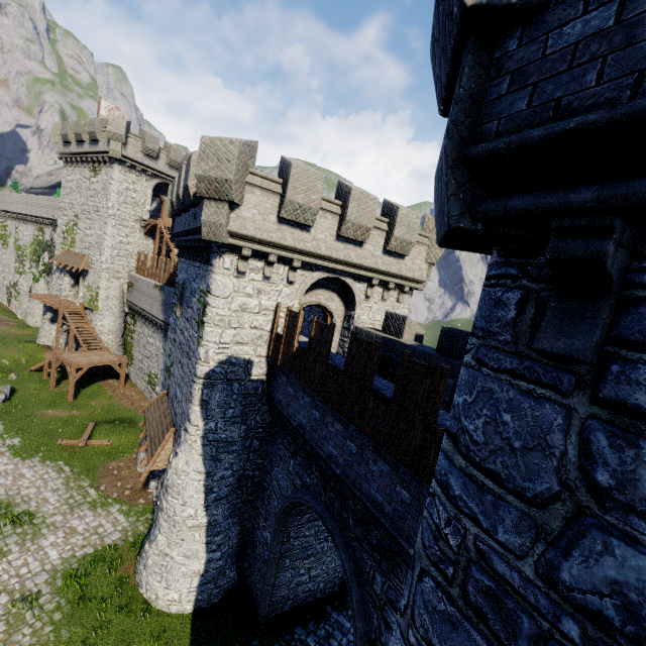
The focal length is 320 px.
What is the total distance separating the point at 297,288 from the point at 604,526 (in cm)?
1175

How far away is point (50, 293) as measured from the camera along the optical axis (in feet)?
113

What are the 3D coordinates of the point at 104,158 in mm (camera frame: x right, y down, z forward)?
(-19599, -14711, 28969)

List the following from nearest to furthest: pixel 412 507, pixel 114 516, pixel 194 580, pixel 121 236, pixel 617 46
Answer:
pixel 617 46, pixel 412 507, pixel 194 580, pixel 114 516, pixel 121 236

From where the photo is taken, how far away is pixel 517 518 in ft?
7.64

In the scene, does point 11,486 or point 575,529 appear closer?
point 575,529

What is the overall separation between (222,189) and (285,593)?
15.3m

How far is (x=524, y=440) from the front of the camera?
2.34 m

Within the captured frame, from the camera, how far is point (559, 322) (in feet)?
6.91

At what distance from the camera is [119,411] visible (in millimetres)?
25656

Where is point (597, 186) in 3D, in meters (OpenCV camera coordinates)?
(1.53, -0.76, 1.80)

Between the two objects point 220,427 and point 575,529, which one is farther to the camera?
point 220,427

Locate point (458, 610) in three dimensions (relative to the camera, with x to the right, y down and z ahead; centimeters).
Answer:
(110, 233, 262)

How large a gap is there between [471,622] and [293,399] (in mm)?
8991

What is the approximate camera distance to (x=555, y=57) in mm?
1979

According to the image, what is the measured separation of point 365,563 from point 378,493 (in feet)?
7.58

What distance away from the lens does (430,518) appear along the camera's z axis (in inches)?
119

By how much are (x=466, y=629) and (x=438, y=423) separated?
13.2 ft

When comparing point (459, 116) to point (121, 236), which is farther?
point (121, 236)

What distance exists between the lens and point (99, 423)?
23.4m

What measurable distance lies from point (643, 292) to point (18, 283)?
6285 centimetres

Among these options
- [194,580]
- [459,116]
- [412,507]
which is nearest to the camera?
[459,116]

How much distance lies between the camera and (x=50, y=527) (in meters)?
14.7
